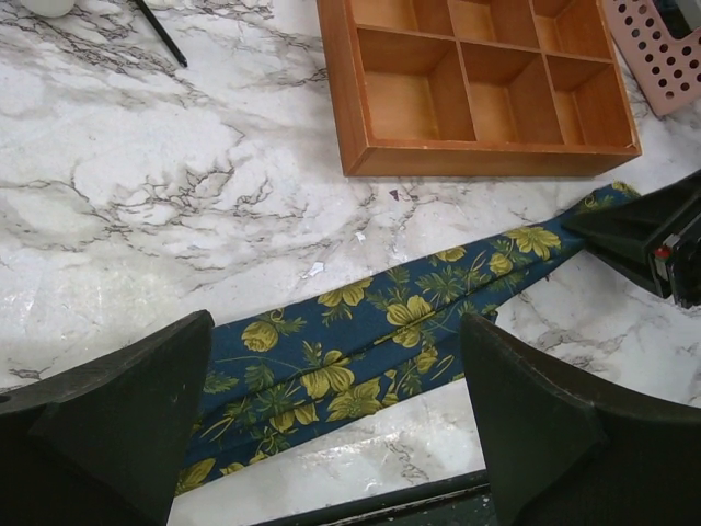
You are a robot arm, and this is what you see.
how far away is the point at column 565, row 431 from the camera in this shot Looks like 0.076 m.
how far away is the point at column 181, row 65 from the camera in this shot Looks like 0.292 m.
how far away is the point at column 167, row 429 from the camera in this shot Looks like 0.113 m.
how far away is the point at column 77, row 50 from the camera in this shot Looks like 0.271 m.
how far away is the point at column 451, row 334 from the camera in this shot Looks like 0.305 m.
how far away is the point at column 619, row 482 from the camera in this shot Looks like 0.062 m.
